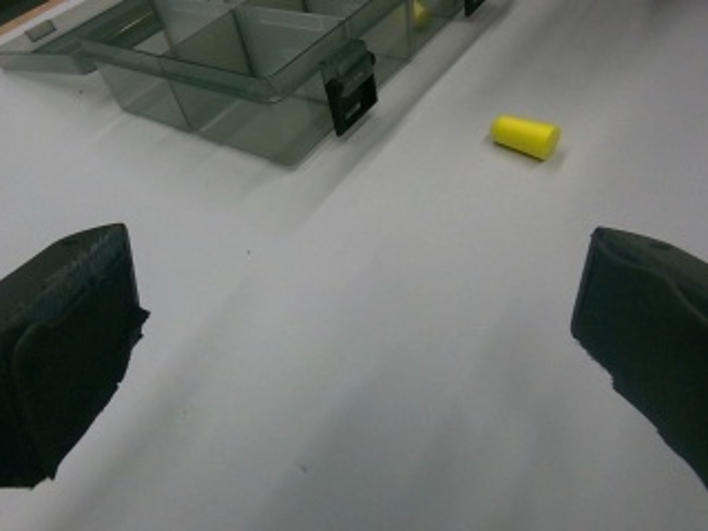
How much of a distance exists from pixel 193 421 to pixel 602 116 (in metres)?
0.191

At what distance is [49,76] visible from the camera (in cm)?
29.7

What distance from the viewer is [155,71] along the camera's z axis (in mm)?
199

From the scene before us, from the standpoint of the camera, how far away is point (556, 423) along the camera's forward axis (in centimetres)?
12.3

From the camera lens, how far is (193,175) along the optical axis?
8.19 inches

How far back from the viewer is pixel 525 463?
0.385 ft

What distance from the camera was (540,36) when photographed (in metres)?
0.247

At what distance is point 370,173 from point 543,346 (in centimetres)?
9.4

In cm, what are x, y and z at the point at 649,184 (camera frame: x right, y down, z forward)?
(10.2, -2.8, 17.3)

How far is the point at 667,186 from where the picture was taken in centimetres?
17.1

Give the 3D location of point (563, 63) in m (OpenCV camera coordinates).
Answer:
(0.097, -0.094, 0.229)

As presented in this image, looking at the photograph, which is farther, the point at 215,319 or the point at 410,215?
the point at 410,215

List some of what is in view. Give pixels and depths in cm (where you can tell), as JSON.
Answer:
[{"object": "box", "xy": [240, 67]}, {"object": "loose plug", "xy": [525, 136], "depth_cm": 18.3}]

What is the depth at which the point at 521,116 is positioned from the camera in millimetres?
206

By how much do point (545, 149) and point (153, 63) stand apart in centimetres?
16.2

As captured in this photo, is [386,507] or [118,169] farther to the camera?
[118,169]

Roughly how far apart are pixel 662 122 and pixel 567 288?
0.309 ft

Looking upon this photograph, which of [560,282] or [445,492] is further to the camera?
[560,282]
